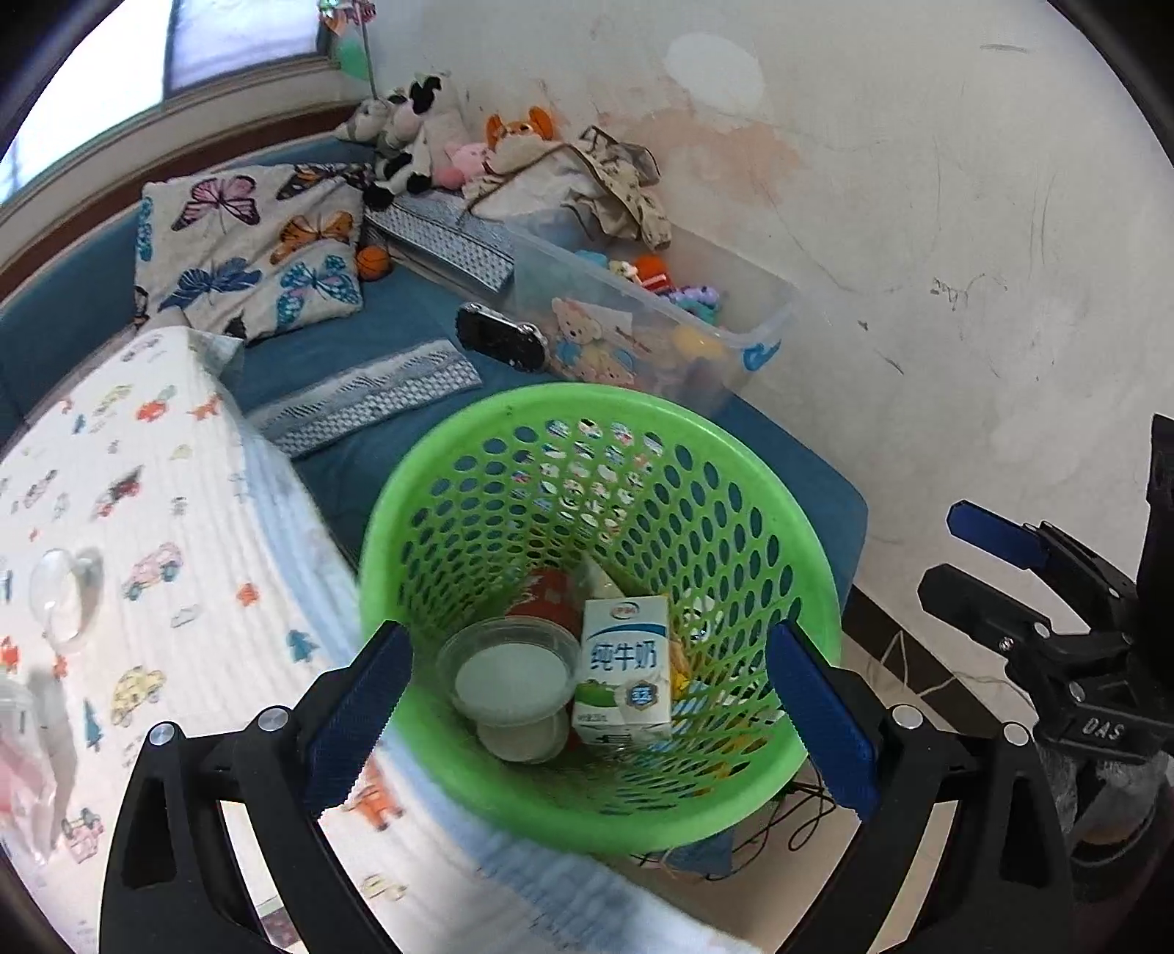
the milk carton width estimate	6.3cm
distance camera to the milk carton	28.8cm
the green basket depth from viewpoint	29.7cm
